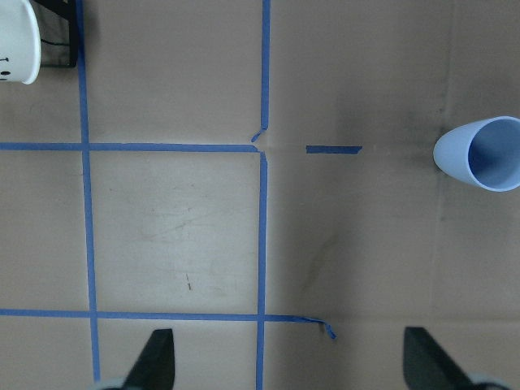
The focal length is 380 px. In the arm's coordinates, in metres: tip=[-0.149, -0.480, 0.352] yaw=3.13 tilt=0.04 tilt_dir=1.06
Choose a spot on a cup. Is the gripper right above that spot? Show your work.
Cup: at (479, 153)
Going straight down, the gripper lands at: (275, 202)
Error right in the picture ≈ 0.261 m
Error up in the picture ≈ 0.063 m
Picture right, in the arm's axes = (cos(yaw), sin(yaw)) = (cos(3.13), sin(3.13)) = (-1.000, 0.012)
Picture up, in the arm's axes = (-sin(yaw), cos(yaw)) = (-0.012, -1.000)
Move = error right × picture right + error up × picture up = 0.261 × (-1.000, 0.012) + 0.063 × (-0.012, -1.000) = (-0.262, -0.060) m
Target = tip + move = (-0.149, -0.480) + (-0.262, -0.060) = (-0.411, -0.540) m
Distance to move = √((-0.262)² + (-0.060)²) = 0.269 m
Lined up (within 0.02 m)? 0.269 ≥ 0.02, so no
